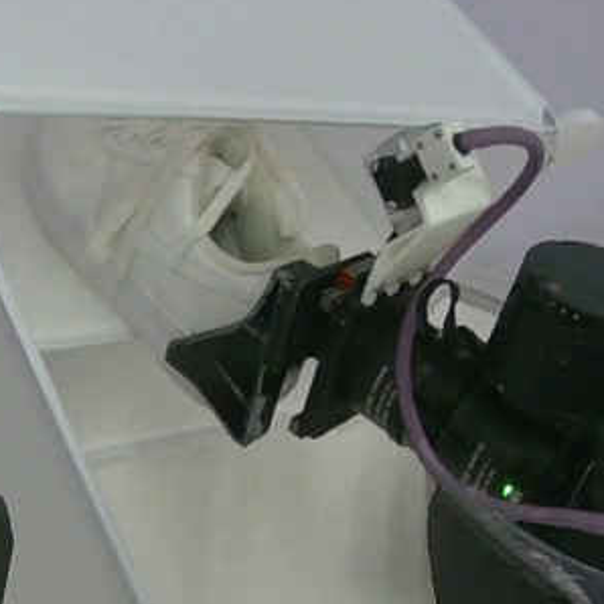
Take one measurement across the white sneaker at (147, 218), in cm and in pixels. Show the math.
Real size ≈ 13.6 cm
Edge pixels: (75, 268), (263, 141)
Apparent size = sqrt((263 - 75)^2 + (268 - 141)^2) = 227 px
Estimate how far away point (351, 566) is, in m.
0.647
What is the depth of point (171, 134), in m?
0.424
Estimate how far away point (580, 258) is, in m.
0.309
